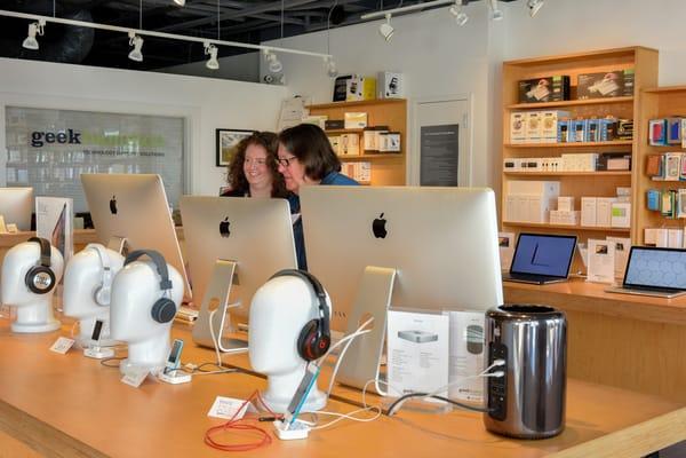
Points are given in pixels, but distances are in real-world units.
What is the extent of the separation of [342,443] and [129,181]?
5.80 ft

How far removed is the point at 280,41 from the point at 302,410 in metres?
8.96

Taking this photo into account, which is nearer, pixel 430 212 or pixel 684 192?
pixel 430 212

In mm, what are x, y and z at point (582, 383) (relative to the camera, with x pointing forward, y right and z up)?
(2387, 645, -414)

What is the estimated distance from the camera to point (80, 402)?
6.93 feet

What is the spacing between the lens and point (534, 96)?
7.65m

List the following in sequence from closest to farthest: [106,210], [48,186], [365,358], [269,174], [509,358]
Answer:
[509,358]
[365,358]
[106,210]
[269,174]
[48,186]

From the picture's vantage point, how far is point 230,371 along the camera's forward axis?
97.3 inches

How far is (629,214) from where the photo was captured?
22.7 feet

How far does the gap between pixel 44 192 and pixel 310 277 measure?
763cm

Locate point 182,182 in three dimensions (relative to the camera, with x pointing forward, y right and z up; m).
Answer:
(9.96, -1.81, 0.52)

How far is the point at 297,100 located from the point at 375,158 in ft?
4.75

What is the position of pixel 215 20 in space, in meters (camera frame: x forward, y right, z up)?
(10.62, -1.53, 2.50)

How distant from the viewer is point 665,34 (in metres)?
7.06

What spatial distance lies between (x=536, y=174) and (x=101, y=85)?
4.52 metres

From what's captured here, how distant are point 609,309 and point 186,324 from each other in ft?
6.90

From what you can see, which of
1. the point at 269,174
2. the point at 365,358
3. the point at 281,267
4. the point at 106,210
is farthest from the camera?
the point at 269,174

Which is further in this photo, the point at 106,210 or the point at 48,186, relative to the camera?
the point at 48,186

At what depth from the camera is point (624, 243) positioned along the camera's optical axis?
4.89 meters

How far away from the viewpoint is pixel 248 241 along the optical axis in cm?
272

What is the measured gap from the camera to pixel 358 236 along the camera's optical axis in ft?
7.63

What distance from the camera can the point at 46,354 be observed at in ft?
8.86

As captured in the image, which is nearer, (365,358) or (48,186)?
(365,358)
